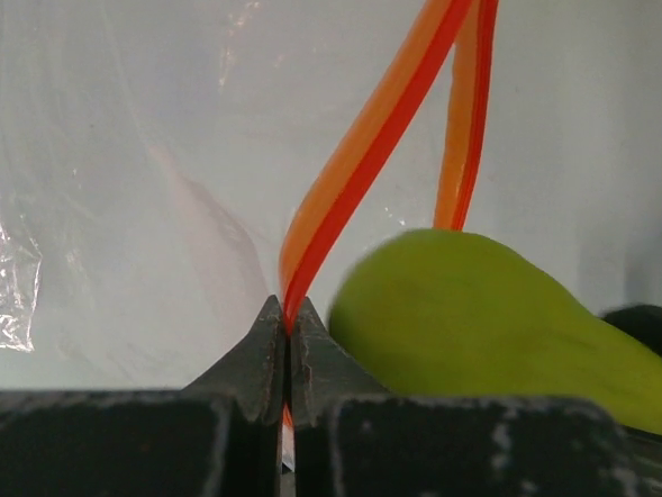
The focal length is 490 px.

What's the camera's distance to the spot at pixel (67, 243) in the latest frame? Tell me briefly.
The depth is 279 mm.
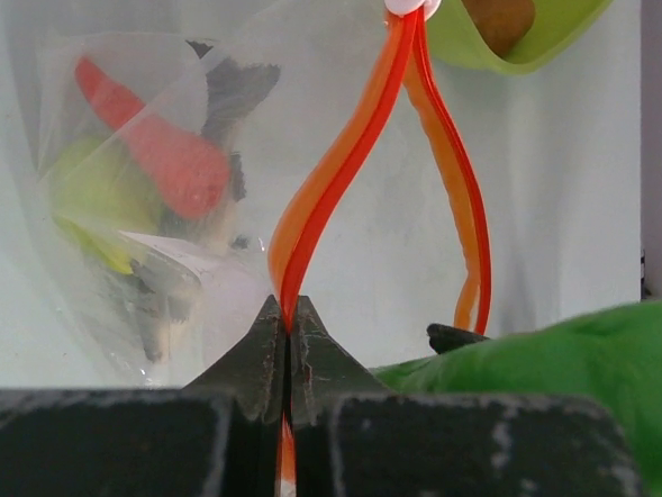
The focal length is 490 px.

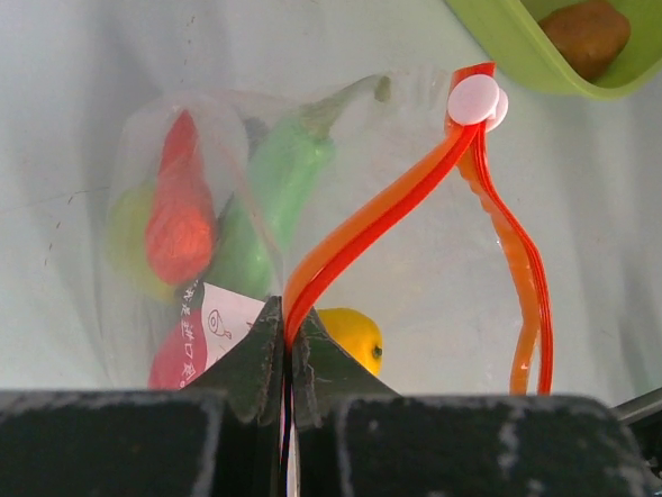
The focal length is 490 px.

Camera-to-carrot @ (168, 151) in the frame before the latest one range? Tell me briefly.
It's roughly 327 mm from the lens.
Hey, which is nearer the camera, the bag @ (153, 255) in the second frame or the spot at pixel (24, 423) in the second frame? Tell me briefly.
Closer: the spot at pixel (24, 423) in the second frame
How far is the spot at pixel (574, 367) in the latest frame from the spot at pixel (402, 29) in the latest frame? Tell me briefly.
I get 359 mm.
